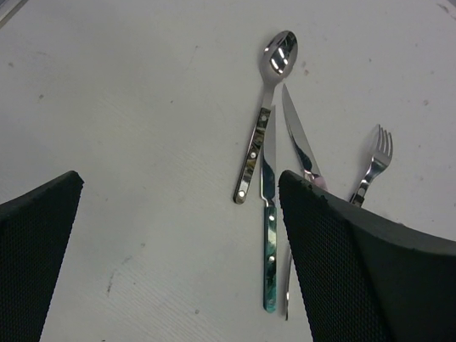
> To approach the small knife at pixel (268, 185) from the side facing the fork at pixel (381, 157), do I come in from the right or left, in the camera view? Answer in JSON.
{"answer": "right"}
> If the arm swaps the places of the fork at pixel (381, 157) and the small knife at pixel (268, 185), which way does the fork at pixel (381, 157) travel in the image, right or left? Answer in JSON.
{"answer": "left"}
